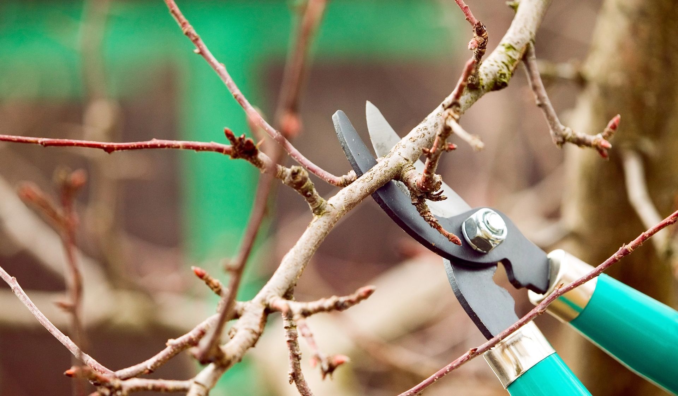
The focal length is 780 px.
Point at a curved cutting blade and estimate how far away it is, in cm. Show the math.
Position in the image: (390, 191)
Endpoints: (332, 117), (450, 258)
Span in the image = √((450 − 332)² + (258 − 117)²) = 184 px
Physical span ≈ 6.8 cm
Depth = focal length × physical span ÷ span in the image = 780 × 6.8 ÷ 184 = 28.8 cm
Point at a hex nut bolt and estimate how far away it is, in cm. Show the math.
Position in the image: (484, 230)
Endpoints: (464, 237), (505, 223)
Span in the image = √((505 − 464)² + (237 − 223)²) = 43 px
Physical span ≈ 1.8 cm
Depth = focal length × physical span ÷ span in the image = 780 × 1.8 ÷ 43 = 32.7 cm
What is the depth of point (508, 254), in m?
0.335
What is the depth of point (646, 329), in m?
0.314
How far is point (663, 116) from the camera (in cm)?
43.7
